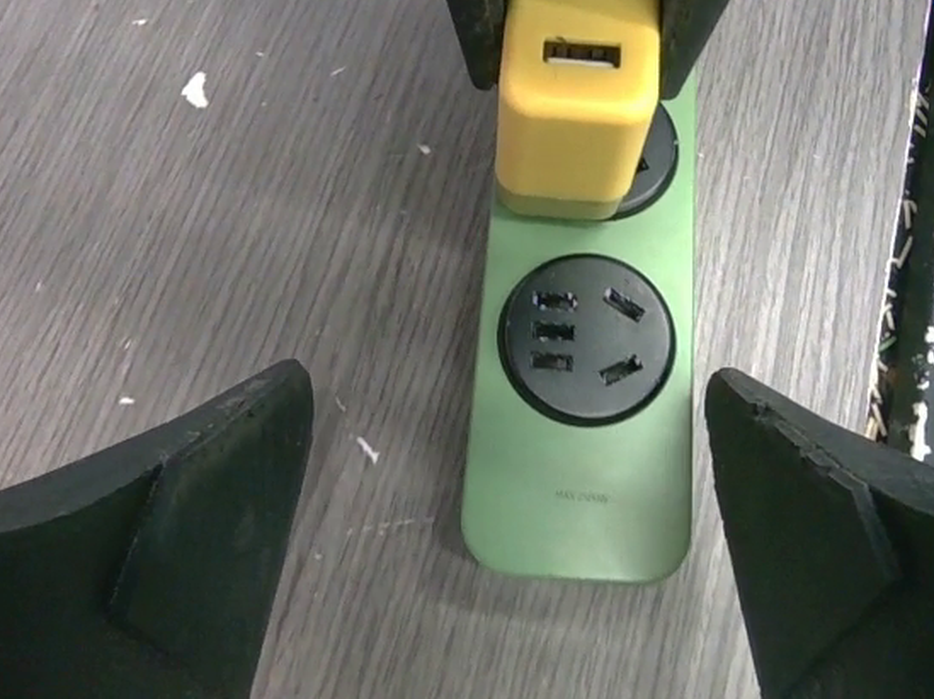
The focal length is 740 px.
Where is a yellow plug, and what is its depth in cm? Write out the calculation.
Pixel: (582, 14)
Edges: (501, 63), (659, 69)
Apparent size = √((659 − 501)² + (69 − 63)²) = 158 px
True size ≈ 2.6 cm
Distance = focal length × true size / apparent size = 740 × 2.6 / 158 = 12.2 cm
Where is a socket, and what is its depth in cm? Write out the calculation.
Pixel: (587, 329)
Edges: (499, 340), (674, 340)
Apparent size = 674 − 499 = 175 px
True size ≈ 3.5 cm
Distance = focal length × true size / apparent size = 740 × 3.5 / 175 = 14.8 cm
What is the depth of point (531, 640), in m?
0.162
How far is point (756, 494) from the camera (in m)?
0.119
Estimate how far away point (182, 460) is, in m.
0.094
